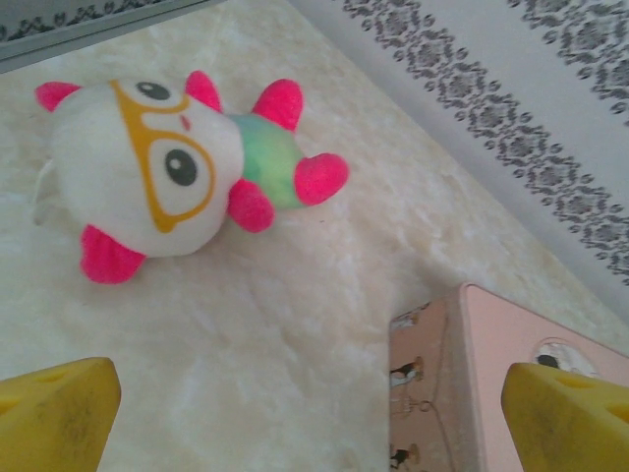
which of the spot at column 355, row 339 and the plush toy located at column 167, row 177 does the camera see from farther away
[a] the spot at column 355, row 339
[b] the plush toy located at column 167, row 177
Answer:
a
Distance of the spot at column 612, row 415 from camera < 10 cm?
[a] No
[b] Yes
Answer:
b
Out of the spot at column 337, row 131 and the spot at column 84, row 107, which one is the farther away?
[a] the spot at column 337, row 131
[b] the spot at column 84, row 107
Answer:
a
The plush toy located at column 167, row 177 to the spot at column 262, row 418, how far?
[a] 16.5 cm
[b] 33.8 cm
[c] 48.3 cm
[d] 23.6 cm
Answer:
a
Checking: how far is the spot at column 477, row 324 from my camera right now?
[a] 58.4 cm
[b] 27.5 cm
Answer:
b
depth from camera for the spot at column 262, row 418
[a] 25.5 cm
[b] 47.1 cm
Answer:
a
